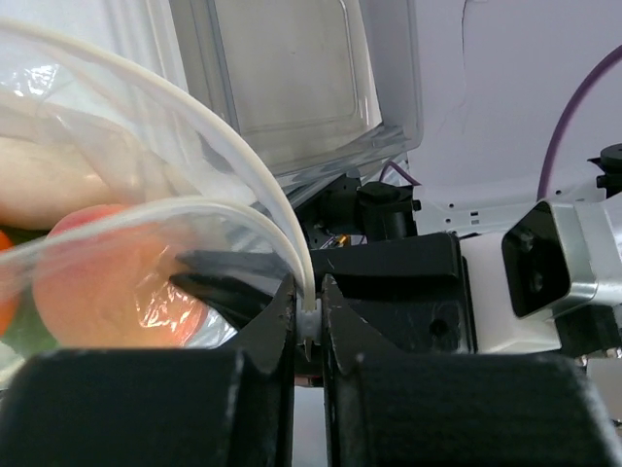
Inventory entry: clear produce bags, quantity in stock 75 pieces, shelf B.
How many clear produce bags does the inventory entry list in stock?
The entry lists 75 pieces in stock.
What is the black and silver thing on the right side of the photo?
It looks like part of another robot arm with a black gripper.
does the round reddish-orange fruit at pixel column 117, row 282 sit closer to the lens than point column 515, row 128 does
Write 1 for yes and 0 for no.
1
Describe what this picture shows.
A robot's dark gripper holds the pale rim of a clear bag with round reddish-orange produce inside, while another robot arm reaches in beside it near a clear plastic container.
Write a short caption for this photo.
Robot grippers handling a bag of produce
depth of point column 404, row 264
I'd estimate 17.1 cm.
